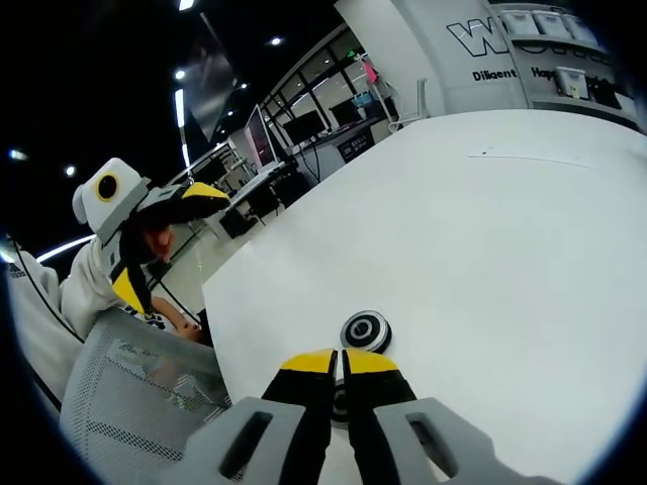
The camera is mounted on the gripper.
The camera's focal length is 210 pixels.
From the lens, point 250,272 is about 0.409 m away.
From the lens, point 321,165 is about 2.228 m away.
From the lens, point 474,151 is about 0.363 m away.
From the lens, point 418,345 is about 0.152 m away.
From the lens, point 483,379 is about 0.101 m away.
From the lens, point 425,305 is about 0.177 m away.
